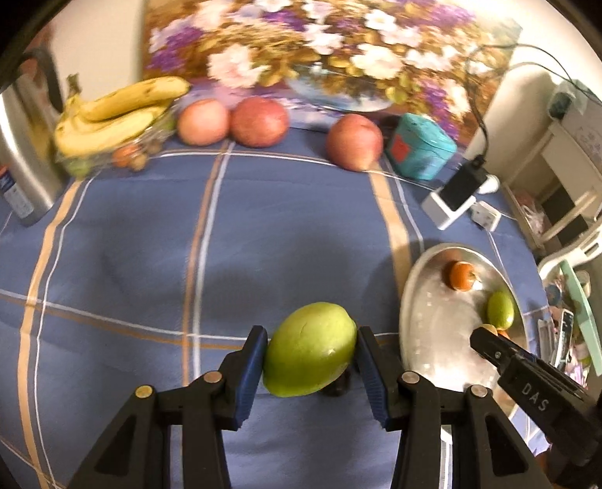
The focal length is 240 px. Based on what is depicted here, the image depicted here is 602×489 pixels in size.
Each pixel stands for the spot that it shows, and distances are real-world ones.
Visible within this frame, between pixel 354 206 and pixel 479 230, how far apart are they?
0.25 metres

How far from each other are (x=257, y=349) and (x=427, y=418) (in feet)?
0.23

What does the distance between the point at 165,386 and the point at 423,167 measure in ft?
1.37

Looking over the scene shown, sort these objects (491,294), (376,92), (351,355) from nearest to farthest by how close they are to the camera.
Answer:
1. (351,355)
2. (491,294)
3. (376,92)

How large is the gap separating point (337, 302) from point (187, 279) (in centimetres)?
13.8

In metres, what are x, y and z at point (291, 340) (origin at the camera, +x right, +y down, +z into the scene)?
(-0.004, 0.041, 0.097)

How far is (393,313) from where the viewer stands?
0.21 meters

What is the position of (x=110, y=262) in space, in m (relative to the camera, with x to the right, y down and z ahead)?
(-0.192, 0.013, 0.185)

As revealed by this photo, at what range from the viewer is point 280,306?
20.0cm

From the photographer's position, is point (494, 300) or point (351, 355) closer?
point (351, 355)

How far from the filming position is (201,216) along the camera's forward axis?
0.23 m

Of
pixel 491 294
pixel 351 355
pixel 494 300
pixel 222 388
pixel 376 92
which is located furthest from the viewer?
pixel 376 92

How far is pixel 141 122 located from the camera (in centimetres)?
21.8

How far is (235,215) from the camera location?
23.9 cm

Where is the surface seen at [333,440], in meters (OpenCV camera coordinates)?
(0.026, 0.158, 0.145)

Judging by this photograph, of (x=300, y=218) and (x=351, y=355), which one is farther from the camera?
(x=300, y=218)

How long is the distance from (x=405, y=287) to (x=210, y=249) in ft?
0.60

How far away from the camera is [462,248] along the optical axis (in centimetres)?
24.6

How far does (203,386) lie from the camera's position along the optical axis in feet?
0.21

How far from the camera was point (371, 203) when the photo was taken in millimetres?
285

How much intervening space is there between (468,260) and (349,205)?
17.2 centimetres

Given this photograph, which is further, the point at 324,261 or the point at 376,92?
the point at 376,92

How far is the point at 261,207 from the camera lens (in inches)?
9.86
